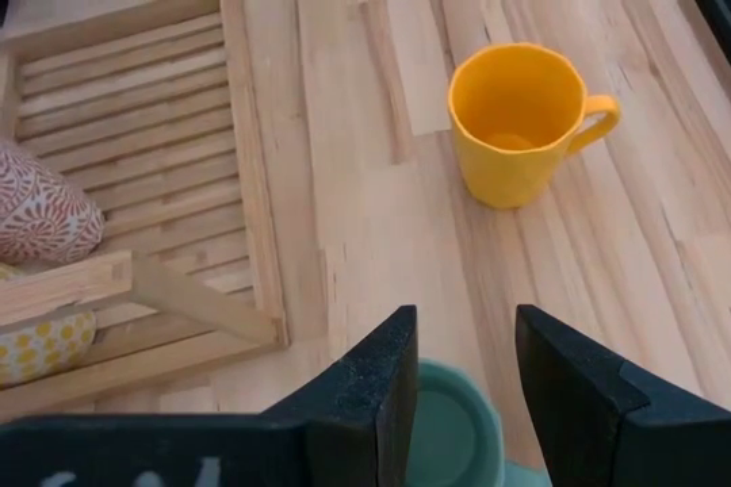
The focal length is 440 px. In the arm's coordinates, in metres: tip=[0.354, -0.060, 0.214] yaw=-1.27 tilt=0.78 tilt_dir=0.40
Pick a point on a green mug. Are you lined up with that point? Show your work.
Green mug: at (455, 447)
Spot straight below the gripper: (472, 382)
Offset right in the picture: about -0.012 m
Offset up in the picture: about -0.032 m
Picture right, in the arm's axes = (cos(yaw), sin(yaw)) = (cos(-1.27), sin(-1.27)) = (0.296, -0.955)
Picture up, in the arm's axes = (-sin(yaw), cos(yaw)) = (0.955, 0.296)
Move = offset right * picture right + offset up * picture up = -0.012 * (0.296, -0.955) + (-0.032) * (0.955, 0.296) = (-0.034, 0.002) m
Target = tip + move = (0.354, -0.060) + (-0.034, 0.002) = (0.320, -0.058) m
Length of the move = sqrt((-0.034)^2 + 0.002^2) = 0.034 m
Lined up (within 0.02 m)? 0.034 >= 0.02, so no
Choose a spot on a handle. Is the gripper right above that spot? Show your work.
Handle: at (603, 103)
Spot straight below the gripper: (472, 382)
Offset right in the picture: about 0.094 m
Offset up in the picture: about 0.180 m
Picture right, in the arm's axes = (cos(yaw), sin(yaw)) = (cos(-1.27), sin(-1.27)) = (0.296, -0.955)
Picture up, in the arm's axes = (-sin(yaw), cos(yaw)) = (0.955, 0.296)
Move = offset right * picture right + offset up * picture up = 0.094 * (0.296, -0.955) + 0.180 * (0.955, 0.296) = (0.200, -0.036) m
Target = tip + move = (0.354, -0.060) + (0.200, -0.036) = (0.554, -0.096) m
Length of the move = sqrt(0.200^2 + (-0.036)^2) = 0.203 m
Lined up (within 0.02 m)? 0.203 >= 0.02, so no
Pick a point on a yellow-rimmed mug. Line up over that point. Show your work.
Yellow-rimmed mug: at (521, 103)
Spot straight below the gripper: (472, 382)
Offset right in the picture: about 0.045 m
Offset up in the picture: about 0.212 m
Picture right, in the arm's axes = (cos(yaw), sin(yaw)) = (cos(-1.27), sin(-1.27)) = (0.296, -0.955)
Picture up, in the arm's axes = (-sin(yaw), cos(yaw)) = (0.955, 0.296)
Move = offset right * picture right + offset up * picture up = 0.045 * (0.296, -0.955) + 0.212 * (0.955, 0.296) = (0.216, 0.020) m
Target = tip + move = (0.354, -0.060) + (0.216, 0.020) = (0.570, -0.040) m
Length of the move = sqrt(0.216^2 + 0.020^2) = 0.217 m
Lined up before the move (within 0.02 m)? 0.217 >= 0.02, so no
